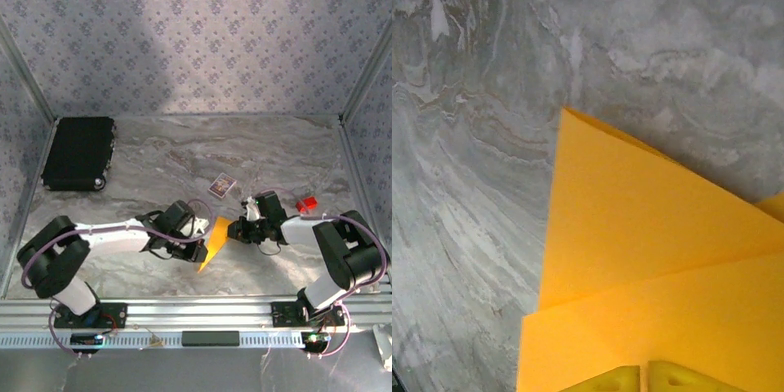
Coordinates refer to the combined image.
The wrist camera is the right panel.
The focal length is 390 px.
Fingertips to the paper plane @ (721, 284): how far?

Distance is 35 mm.

